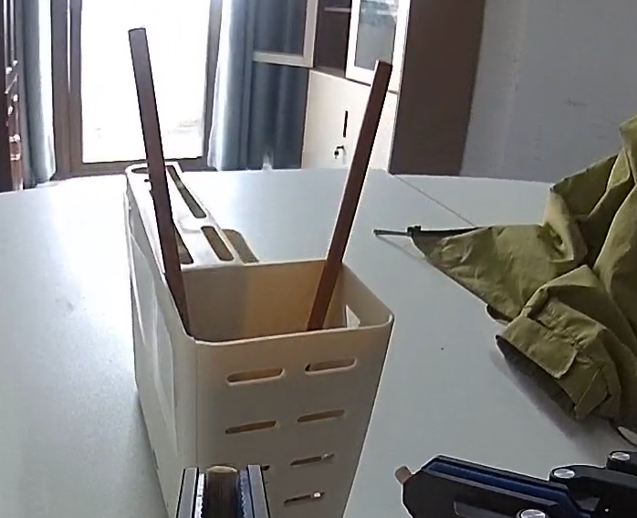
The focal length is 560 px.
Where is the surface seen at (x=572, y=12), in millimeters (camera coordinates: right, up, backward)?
(1125, 1089, -2091)

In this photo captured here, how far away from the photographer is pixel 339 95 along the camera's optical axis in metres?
2.681

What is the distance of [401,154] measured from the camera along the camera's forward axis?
7.804ft

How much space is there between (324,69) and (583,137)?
1.317 m

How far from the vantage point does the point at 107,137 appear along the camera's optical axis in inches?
122.66

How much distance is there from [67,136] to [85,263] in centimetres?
275.3

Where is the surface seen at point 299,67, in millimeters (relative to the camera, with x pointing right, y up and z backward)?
(-72, 1053, -2959)

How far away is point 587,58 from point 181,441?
2.580 metres

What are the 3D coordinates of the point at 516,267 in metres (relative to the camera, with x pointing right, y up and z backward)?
(0.223, -0.003, -0.605)

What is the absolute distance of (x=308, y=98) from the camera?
296.1 centimetres

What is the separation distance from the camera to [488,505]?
14.1 centimetres

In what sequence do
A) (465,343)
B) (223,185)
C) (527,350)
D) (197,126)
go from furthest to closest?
(197,126)
(223,185)
(465,343)
(527,350)

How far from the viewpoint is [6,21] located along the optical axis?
5.735ft

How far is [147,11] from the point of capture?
287.7 cm

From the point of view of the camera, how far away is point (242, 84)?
3.041 m

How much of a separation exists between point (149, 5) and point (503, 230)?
112.78 inches

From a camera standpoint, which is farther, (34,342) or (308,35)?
(308,35)

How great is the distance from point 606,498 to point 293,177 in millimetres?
793

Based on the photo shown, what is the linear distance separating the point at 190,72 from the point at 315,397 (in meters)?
3.224

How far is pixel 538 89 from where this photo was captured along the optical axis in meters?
2.195

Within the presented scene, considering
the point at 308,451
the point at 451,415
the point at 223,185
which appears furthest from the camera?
the point at 223,185

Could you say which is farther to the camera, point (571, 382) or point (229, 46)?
point (229, 46)

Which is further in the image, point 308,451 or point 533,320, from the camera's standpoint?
point 533,320
